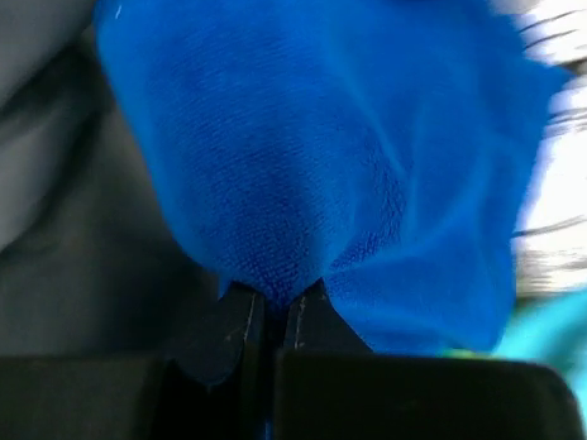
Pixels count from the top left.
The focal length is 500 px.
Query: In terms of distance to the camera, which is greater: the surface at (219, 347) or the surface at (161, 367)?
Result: the surface at (219, 347)
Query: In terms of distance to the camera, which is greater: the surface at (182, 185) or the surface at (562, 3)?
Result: the surface at (562, 3)
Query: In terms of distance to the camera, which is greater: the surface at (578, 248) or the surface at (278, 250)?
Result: the surface at (578, 248)
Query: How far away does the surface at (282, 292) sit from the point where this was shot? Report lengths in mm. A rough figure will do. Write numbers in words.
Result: one hundred fifteen millimetres
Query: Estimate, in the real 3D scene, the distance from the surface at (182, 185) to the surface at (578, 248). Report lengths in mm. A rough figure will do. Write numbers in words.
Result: one hundred sixty-two millimetres
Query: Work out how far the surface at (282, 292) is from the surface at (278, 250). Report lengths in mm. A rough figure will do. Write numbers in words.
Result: ten millimetres
